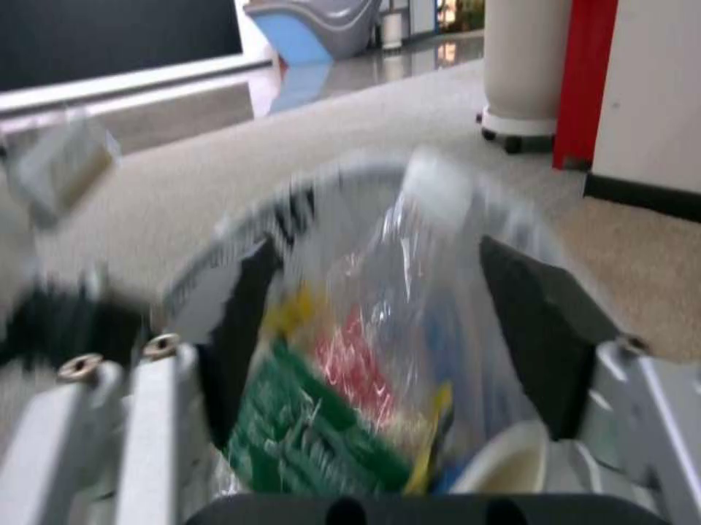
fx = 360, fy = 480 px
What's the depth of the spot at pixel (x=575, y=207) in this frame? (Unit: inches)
Around 41.6 inches.
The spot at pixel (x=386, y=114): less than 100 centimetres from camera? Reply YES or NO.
NO.
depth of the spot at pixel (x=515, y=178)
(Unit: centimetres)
Around 125.5 centimetres.
